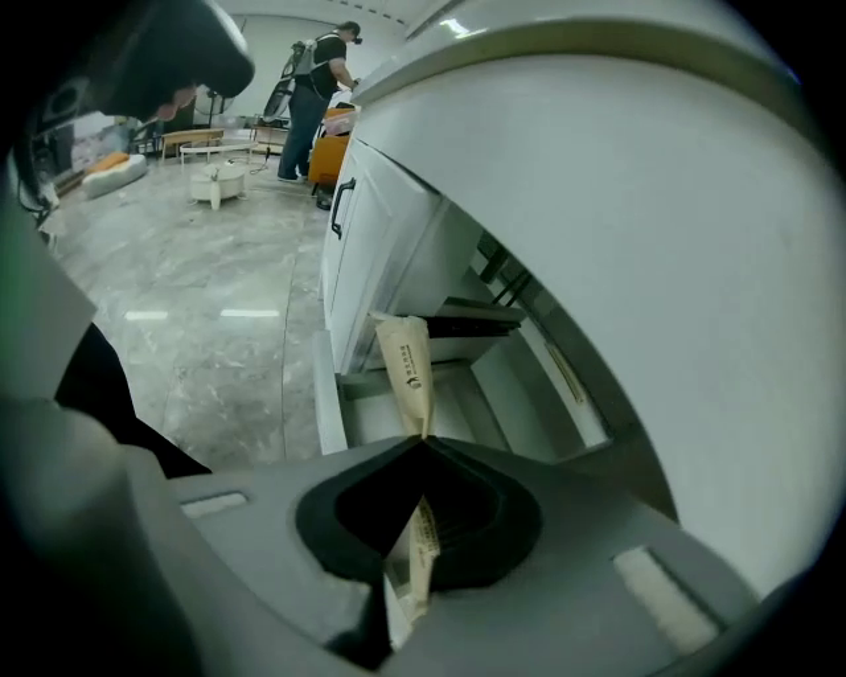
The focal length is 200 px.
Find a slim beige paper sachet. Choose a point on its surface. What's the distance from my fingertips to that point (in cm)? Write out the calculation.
Where the fingertips would meet: pixel (411, 432), depth: about 10.7 cm
Slim beige paper sachet: pixel (405, 368), depth: about 11.6 cm
Ahead = object depth - fingertip depth = 11.6 - 10.7 = 0.9 cm
Right of the fingertips: about -0.4 cm
Down from the fingertips: about -3.6 cm
Straight-line distance = sqrt(ahead^2 + right^2 + down^2) = sqrt(0.9^2 + (-0.4)^2 + (-3.6)^2) = 3.7 cm
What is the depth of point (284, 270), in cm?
83.1
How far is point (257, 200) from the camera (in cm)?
110.6
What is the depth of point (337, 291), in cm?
39.1
